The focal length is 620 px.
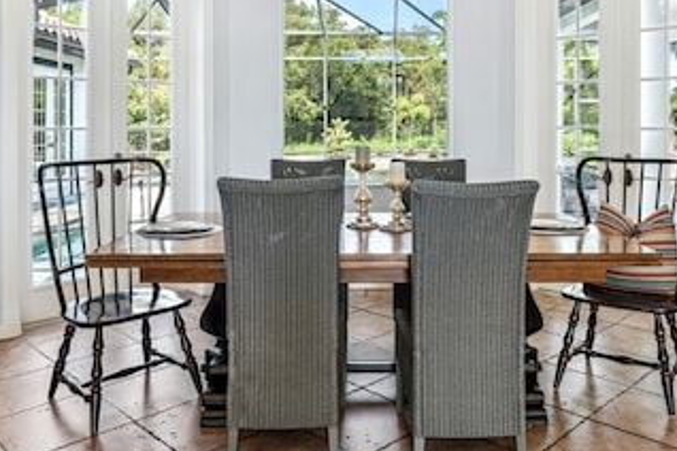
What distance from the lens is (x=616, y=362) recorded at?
2979 millimetres

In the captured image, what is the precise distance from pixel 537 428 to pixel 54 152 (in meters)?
3.08

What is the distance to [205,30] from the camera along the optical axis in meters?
4.26

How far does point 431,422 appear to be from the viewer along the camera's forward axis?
2.16 metres

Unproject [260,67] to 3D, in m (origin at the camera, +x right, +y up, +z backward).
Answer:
(-0.56, 1.17, -4.45)

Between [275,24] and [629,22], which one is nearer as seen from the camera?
[629,22]

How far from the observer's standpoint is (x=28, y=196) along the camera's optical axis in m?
3.75

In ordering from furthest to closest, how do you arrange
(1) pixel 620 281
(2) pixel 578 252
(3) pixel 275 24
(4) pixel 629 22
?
(3) pixel 275 24 > (4) pixel 629 22 > (1) pixel 620 281 > (2) pixel 578 252

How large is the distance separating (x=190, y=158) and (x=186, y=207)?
34cm

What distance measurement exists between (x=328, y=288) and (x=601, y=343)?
6.47 feet

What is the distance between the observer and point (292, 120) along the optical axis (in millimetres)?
4696

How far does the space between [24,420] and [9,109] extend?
1.79m

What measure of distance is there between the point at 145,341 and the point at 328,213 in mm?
1358

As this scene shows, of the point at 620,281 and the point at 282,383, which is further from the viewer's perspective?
the point at 620,281

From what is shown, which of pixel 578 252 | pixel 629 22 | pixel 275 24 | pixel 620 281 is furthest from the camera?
pixel 275 24

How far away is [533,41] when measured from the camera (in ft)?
13.7

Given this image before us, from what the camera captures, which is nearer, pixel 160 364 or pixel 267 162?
pixel 160 364

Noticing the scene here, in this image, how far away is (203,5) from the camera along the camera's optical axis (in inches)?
167

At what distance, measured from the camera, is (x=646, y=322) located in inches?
147

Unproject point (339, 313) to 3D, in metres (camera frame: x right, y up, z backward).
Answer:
(0.01, -0.31, -2.35)

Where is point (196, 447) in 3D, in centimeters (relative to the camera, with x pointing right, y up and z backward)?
(-51, -79, -243)

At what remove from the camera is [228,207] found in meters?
2.01

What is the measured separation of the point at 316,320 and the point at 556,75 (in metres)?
2.96
